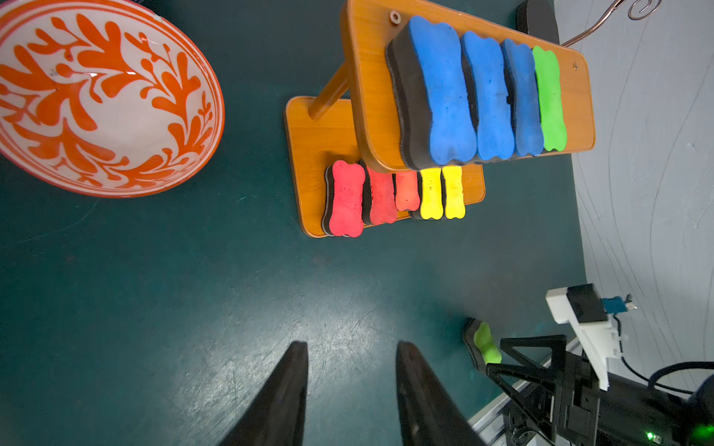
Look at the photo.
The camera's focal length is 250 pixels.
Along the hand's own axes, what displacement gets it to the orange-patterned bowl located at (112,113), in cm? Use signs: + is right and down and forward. [-17.3, -6.8, 12.9]
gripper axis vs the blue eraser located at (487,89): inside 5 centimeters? nope
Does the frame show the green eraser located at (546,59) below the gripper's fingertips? nope
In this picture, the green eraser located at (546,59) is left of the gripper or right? right
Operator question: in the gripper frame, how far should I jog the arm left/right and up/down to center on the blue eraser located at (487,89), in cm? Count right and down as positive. [7.9, -8.4]
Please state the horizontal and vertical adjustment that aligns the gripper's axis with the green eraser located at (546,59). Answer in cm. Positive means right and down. [14.2, -10.1]
